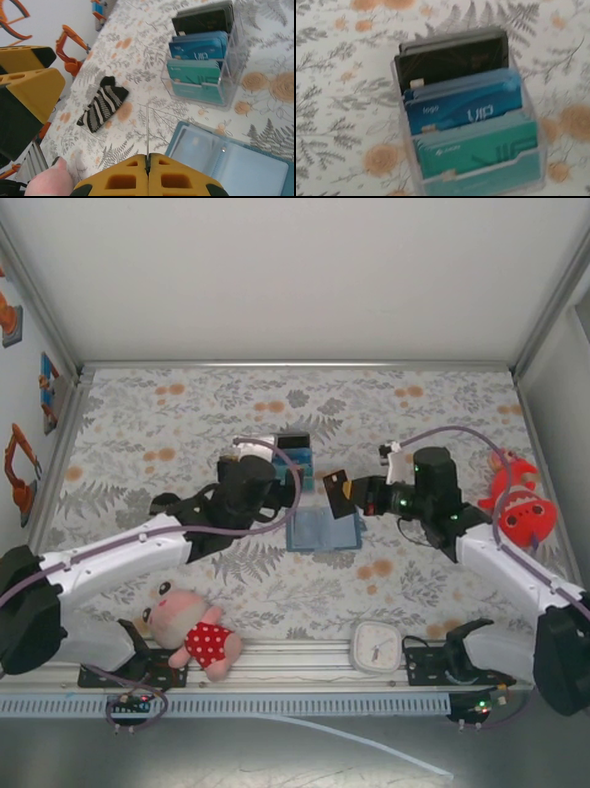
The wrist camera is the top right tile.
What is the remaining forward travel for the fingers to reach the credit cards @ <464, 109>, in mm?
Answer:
Roughly 164 mm.
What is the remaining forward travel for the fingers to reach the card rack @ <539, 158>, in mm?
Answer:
Roughly 146 mm.
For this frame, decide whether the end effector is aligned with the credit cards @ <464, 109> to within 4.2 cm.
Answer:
No
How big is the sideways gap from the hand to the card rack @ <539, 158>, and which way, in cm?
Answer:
6.1 cm right to line up with the card rack @ <539, 158>.
